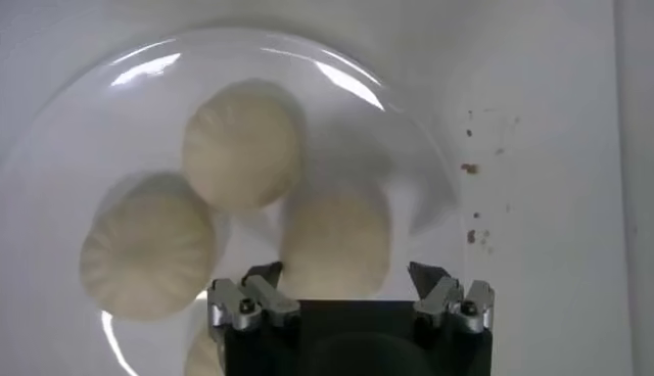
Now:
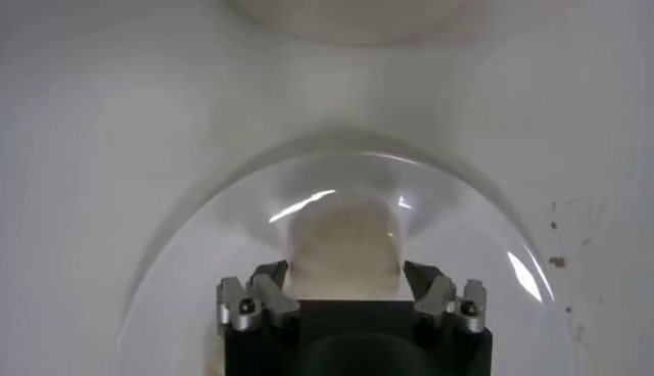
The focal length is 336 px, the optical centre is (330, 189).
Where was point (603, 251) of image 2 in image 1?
[515, 162]
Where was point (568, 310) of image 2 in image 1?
[476, 215]
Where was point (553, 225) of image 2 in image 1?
[468, 132]
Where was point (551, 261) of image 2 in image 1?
[463, 167]
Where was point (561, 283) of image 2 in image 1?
[471, 189]
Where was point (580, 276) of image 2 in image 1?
[491, 184]
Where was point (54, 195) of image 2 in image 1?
out of view
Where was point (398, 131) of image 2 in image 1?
[312, 24]
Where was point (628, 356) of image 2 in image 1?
[528, 261]
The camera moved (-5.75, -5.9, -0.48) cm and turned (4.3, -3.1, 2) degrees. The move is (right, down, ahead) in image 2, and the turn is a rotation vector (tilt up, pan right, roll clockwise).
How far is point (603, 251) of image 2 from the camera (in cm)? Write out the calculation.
Same point in image 1: (515, 162)
Lens distortion: small
With the camera's turn undone = (515, 162) rotated by (-4.3, 3.1, -2) degrees = (538, 180)
Disparity in y = 180 - 251 = -71 px
Pixels from centre = 180 - 189 = -9 px
Depth = (focal length * move down - pixels from centre * move ahead) / disparity = (336 * (-5.9) - (-9) * (-0.48)) / (-71) = (-1982.4 - 4.32) / (-71) = -1986.72 / (-71) = 28.0 cm
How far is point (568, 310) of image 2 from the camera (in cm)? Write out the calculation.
Same point in image 1: (476, 215)
Lens distortion: small
With the camera's turn undone = (476, 215) rotated by (-4.3, 3.1, -2) degrees = (501, 236)
Disparity in y = 236 - 310 = -74 px
Pixels from centre = 236 - 189 = 47 px
Depth = (focal length * move down - pixels from centre * move ahead) / disparity = (336 * (-5.9) - 47 * (-0.48)) / (-74) = (-1982.4 - (-22.56)) / (-74) = -1959.84 / (-74) = 26.5 cm
